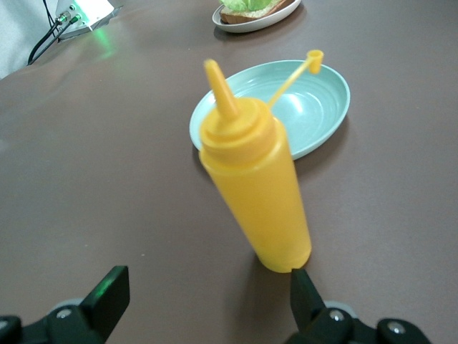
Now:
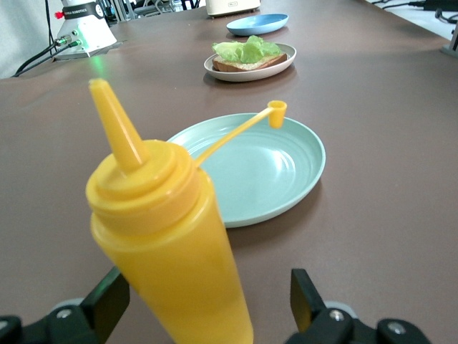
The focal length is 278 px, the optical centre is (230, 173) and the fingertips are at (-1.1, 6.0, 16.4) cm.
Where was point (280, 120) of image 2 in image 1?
[318, 67]
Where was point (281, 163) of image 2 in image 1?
[309, 104]
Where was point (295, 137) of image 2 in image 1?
[318, 78]
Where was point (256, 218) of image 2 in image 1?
[296, 155]
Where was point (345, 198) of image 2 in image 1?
[371, 126]
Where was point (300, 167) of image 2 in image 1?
[327, 105]
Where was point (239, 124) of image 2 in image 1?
[265, 74]
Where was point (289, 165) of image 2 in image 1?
[316, 105]
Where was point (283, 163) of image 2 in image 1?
[311, 104]
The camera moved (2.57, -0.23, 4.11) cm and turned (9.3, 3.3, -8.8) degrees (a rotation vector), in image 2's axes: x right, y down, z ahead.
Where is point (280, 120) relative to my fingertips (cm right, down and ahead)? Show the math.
In image 1: (318, 67)
Lens distortion: small
Corrected for the turn = (318, 67) rotated by (-9.3, -3.3, 8.8) degrees = (308, 130)
Shift in x = 308 - 280 = 28 px
Pixels from centre = 308 - 230 = 78 px
Depth = (focal length × move right - pixels from centre × move ahead) / shift = (278 × 2.57 - 78 × 4.11) / 28 = (714.46 - 320.58) / 28 = 393.88 / 28 = 14.1 cm
Right of the camera = (x - centre x) × depth / focal length = (280 - 230) × 14.1 / 278 = 2.5 cm
Down from the camera = (y - centre y) × depth / focal length = (120 - 173) × 14.1 / 278 = -2.7 cm
Offset = (right, down, depth) - fingertips = (2.5, -2.7, 14.1) - (-1.1, 6.0, 16.4) = (3.6, -8.7, -2.3) cm
Between the fingers? no
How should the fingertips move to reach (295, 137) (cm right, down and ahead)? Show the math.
In image 1: (318, 78)
Lens distortion: small
Corrected for the turn = (318, 78) rotated by (-9.3, -3.3, 8.8) degrees = (307, 140)
Shift in x = 307 - 295 = 12 px
Pixels from centre = 307 - 230 = 77 px
Depth = (focal length × move right - pixels from centre × move ahead) / shift = (278 × 2.57 - 77 × 4.11) / 12 = (714.46 - 316.47) / 12 = 397.99 / 12 = 33.2 cm
Right of the camera = (x - centre x) × depth / focal length = (295 - 230) × 33.2 / 278 = 7.8 cm
Down from the camera = (y - centre y) × depth / focal length = (137 - 173) × 33.2 / 278 = -4.3 cm
Offset = (right, down, depth) - fingertips = (7.8, -4.3, 33.2) - (-1.1, 6.0, 16.4) = (8.9, -10.3, 16.8) cm
Between the fingers? no
